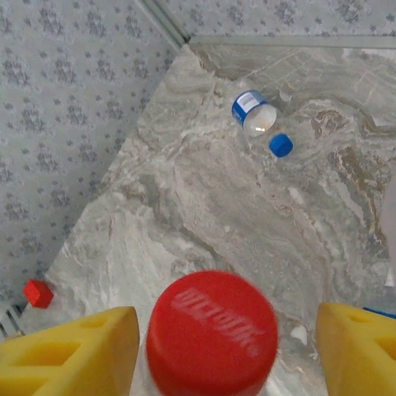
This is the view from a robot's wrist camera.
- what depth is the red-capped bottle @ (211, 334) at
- About 6.5 cm.
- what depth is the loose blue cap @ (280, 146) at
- About 44.8 cm.
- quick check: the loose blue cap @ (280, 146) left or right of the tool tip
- Right.
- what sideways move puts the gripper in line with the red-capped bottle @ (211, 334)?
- Left by 0.4 cm.
